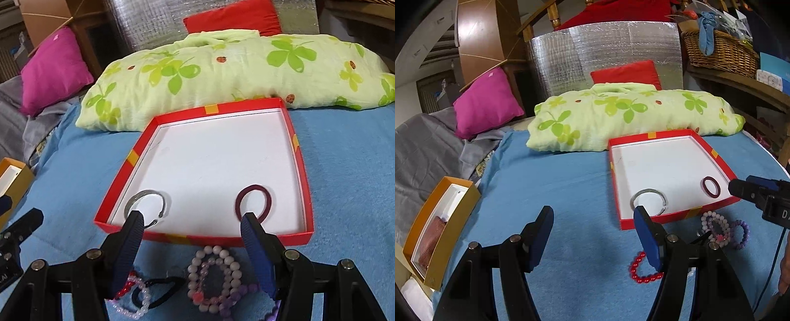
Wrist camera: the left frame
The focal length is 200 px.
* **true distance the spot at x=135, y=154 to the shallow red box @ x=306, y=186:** 28.0 cm
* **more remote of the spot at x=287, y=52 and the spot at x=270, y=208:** the spot at x=287, y=52
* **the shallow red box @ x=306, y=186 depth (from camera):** 20.1 cm
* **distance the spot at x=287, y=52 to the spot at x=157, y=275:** 41.0 cm
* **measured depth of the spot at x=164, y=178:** 30.6 cm
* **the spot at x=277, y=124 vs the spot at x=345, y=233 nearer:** the spot at x=345, y=233
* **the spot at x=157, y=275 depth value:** 19.4 cm
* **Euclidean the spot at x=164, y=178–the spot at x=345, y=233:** 26.1 cm
